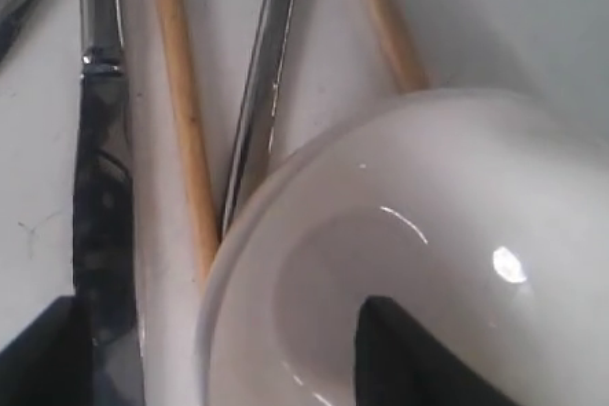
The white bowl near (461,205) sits 8 centimetres from the gripper's fingertips.
